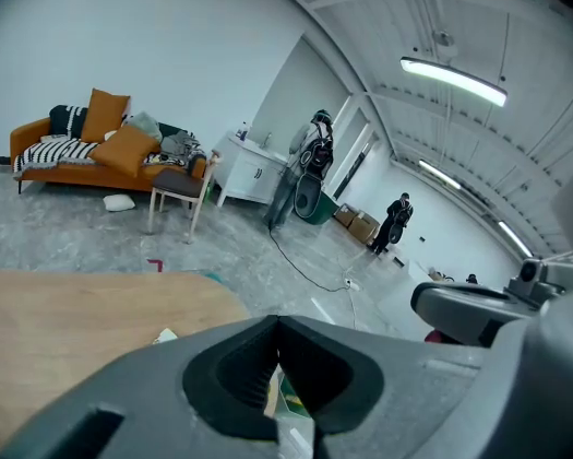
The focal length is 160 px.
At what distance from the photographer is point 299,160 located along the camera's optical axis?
1725 millimetres

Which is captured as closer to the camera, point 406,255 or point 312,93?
point 312,93

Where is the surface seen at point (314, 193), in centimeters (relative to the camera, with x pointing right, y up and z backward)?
(32.2, 40.2, -183.7)

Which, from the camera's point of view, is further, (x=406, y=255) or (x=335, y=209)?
(x=406, y=255)

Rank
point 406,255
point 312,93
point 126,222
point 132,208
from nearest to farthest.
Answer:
point 126,222 → point 132,208 → point 312,93 → point 406,255

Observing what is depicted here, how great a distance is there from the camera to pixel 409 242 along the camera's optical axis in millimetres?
4436

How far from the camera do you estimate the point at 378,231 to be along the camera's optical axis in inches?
163.03

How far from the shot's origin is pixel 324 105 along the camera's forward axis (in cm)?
237.4

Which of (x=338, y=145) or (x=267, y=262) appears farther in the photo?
(x=338, y=145)

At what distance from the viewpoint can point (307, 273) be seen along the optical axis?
1.66 m

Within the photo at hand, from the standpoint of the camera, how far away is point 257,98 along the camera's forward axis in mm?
1700

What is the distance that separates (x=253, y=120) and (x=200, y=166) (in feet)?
3.72

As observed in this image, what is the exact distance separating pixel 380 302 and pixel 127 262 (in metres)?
2.47

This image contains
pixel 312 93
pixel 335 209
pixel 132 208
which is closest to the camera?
pixel 132 208

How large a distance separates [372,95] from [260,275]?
3581mm

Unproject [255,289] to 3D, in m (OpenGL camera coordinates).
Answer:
(-0.221, -0.437, -1.150)

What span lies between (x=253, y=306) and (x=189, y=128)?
1902mm

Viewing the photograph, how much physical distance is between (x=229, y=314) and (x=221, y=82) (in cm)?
212.6

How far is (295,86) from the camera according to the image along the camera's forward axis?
1.88 m

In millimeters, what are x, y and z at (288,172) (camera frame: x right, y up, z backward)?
(29, 655, -1825)

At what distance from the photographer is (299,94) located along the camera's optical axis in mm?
2002

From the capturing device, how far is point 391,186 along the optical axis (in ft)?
15.65

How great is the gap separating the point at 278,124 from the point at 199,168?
1479 mm
